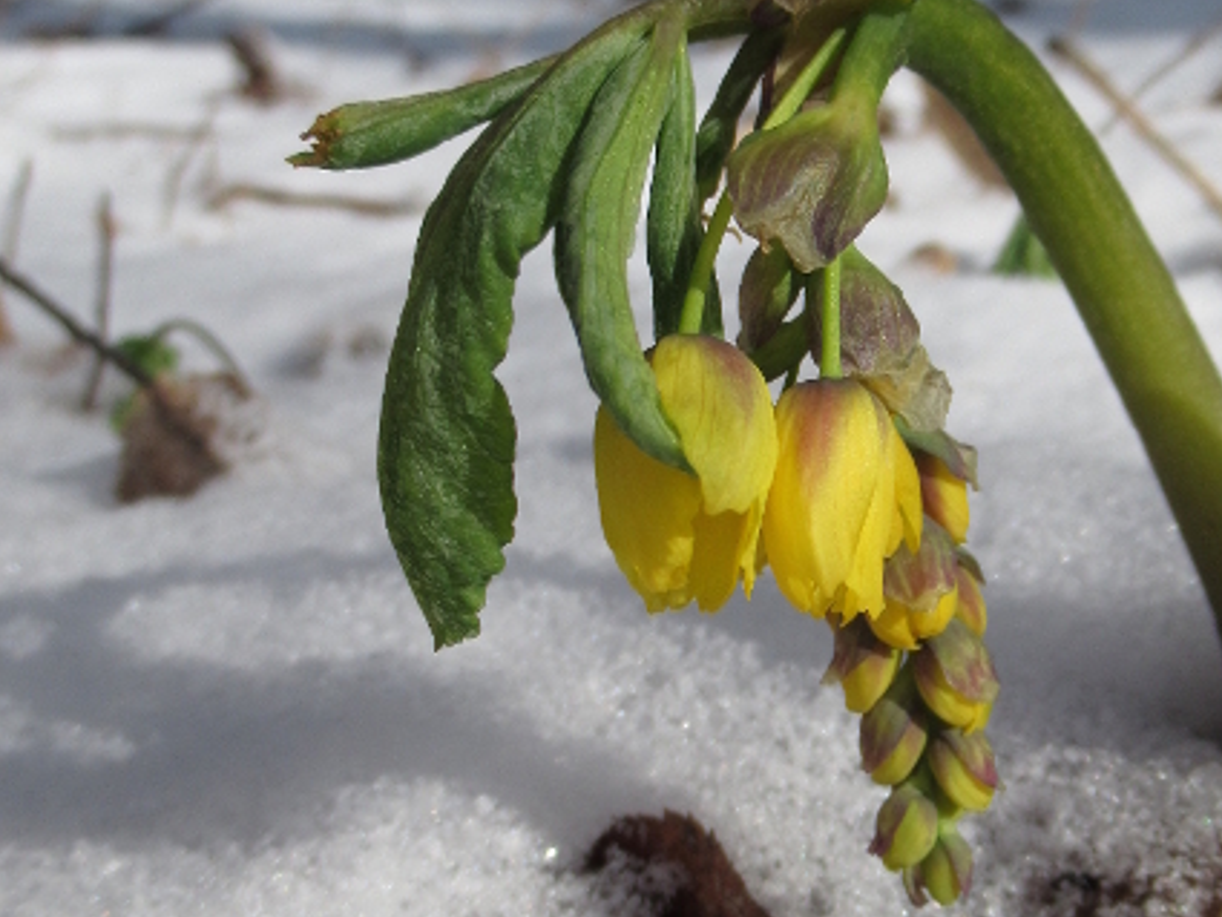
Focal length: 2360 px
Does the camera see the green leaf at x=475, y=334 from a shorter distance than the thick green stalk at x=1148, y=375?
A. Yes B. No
A.
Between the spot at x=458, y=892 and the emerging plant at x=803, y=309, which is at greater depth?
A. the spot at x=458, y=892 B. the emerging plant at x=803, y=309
A.
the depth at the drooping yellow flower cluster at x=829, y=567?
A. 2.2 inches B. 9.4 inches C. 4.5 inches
C.
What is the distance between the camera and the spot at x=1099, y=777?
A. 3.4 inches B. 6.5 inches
B.
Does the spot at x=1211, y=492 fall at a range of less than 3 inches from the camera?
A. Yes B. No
B.
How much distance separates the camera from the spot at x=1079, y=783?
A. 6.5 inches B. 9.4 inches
A.
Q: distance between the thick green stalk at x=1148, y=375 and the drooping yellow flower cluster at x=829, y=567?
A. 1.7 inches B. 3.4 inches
A.
